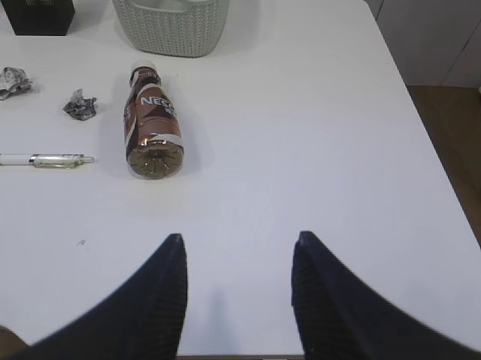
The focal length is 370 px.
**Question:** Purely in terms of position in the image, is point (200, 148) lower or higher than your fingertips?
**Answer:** higher

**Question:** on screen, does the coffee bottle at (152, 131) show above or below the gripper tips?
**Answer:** above

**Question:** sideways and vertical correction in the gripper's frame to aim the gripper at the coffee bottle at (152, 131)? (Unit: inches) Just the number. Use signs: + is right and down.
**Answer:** (-3.1, 1.8)

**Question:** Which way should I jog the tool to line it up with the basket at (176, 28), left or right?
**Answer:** left

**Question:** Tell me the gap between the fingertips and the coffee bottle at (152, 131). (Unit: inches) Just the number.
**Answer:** 10.4

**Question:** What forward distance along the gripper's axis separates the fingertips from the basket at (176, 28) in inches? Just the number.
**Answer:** 16.6

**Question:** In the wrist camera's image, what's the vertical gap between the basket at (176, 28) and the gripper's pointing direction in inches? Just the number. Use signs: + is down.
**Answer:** -1.4

